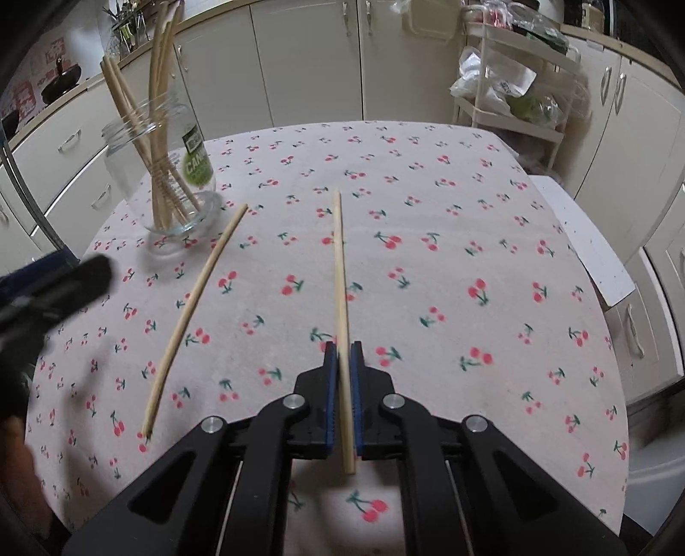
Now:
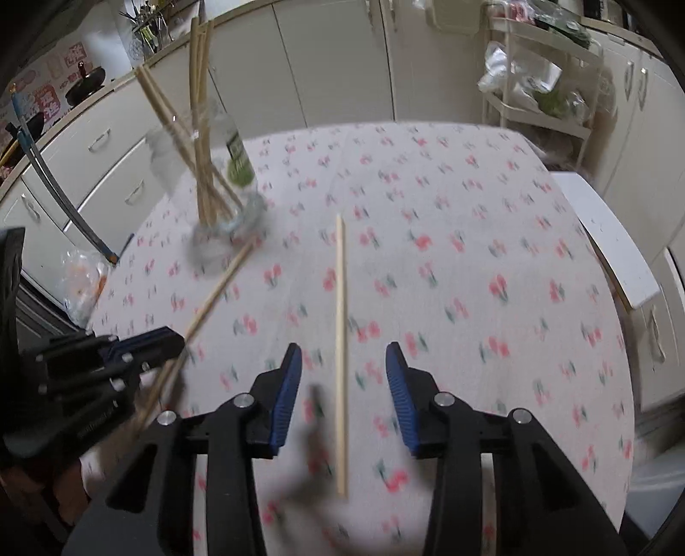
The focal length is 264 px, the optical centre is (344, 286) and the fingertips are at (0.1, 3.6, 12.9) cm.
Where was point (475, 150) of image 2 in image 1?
[447, 148]
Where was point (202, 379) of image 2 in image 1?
[153, 396]
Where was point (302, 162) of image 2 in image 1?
[264, 161]
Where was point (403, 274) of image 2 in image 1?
[371, 277]
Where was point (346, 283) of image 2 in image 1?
[307, 288]
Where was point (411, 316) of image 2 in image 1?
[380, 323]
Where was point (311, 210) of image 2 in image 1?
[271, 211]
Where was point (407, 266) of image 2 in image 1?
[375, 268]
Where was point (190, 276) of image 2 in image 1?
[143, 282]
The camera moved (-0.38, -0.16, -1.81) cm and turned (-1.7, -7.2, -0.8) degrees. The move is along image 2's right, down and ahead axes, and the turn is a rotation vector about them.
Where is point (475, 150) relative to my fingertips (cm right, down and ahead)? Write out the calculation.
Same point in image 1: (447, 148)
Lens distortion: too large to triangulate
Estimated depth ≈ 23.8 cm
Right of the camera ≈ 14.5 cm
Down from the camera ≈ -15.1 cm
From the fingertips = (right, down, depth) − fingertips = (14.5, -15.1, 23.8) − (0.1, 3.6, 12.9) = (14.4, -18.7, 10.9) cm
Between the fingers? no
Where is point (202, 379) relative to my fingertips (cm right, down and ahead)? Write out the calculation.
Same point in image 1: (153, 396)
Lens distortion: too large to triangulate
Estimated depth ≈ 15.2 cm
Right of the camera ≈ -9.6 cm
Down from the camera ≈ 6.3 cm
From the fingertips = (right, down, depth) − fingertips = (-9.6, 6.3, 15.2) − (0.1, 3.6, 12.9) = (-9.7, 2.7, 2.3) cm
Between the fingers? no
